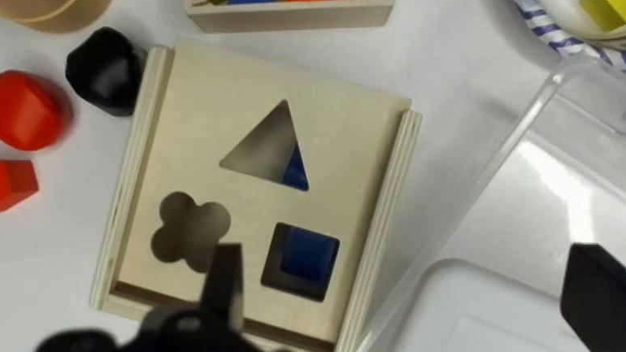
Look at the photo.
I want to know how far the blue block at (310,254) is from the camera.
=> approximately 31.2 centimetres
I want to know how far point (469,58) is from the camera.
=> approximately 43.5 centimetres
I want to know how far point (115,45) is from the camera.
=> approximately 39.5 centimetres
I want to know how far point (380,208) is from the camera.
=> approximately 30.5 centimetres
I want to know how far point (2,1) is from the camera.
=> approximately 35.2 centimetres
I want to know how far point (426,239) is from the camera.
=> approximately 44.0 centimetres
